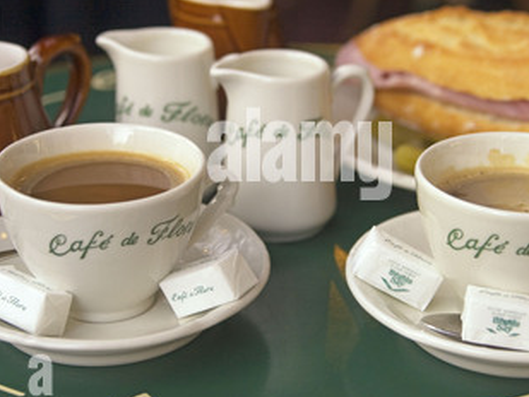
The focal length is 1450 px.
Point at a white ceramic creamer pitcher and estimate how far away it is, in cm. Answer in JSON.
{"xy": [285, 137], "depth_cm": 72.7}
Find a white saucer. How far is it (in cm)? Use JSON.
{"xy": [113, 334], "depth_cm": 63.5}
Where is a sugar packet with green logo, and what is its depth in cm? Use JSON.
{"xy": [507, 319], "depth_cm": 61.2}
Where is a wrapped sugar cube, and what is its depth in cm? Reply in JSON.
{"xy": [24, 302], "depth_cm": 61.9}
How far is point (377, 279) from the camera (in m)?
0.648
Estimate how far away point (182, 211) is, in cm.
63.3
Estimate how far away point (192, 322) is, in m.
0.625
